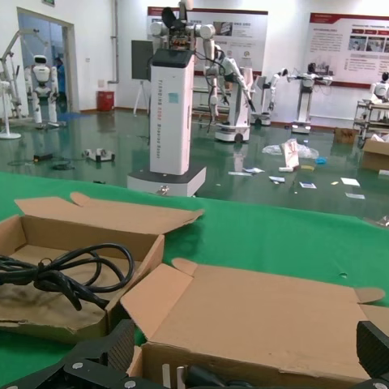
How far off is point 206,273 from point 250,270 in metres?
0.071

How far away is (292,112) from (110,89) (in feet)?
13.068

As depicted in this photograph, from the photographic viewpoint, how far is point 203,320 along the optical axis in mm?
342

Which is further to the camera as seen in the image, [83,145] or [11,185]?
[83,145]

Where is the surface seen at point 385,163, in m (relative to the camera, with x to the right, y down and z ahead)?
(2.705, -0.442, 4.252)

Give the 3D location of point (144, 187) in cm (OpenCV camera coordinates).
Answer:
(-38.7, -5.4, 255.0)

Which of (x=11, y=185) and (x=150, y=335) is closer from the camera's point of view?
(x=150, y=335)

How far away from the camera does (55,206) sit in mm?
638

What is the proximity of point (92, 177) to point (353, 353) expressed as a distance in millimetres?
3501

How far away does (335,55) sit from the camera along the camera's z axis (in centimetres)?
608.9

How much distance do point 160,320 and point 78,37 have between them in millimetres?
7116

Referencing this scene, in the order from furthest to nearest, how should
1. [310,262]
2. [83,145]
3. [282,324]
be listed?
[83,145], [310,262], [282,324]

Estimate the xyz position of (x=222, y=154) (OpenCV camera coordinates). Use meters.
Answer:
(0.421, -0.594, 4.707)

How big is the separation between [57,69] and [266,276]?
7.047 metres

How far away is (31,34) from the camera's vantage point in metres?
5.618

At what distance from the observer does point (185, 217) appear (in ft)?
2.034

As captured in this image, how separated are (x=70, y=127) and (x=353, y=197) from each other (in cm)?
510.9

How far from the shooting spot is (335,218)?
695 mm

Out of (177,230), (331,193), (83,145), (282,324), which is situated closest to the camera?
(282,324)

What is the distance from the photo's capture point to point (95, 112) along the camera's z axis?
7090mm

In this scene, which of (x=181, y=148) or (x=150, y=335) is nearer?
(x=150, y=335)

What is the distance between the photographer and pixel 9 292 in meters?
0.435

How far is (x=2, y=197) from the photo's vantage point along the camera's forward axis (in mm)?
752
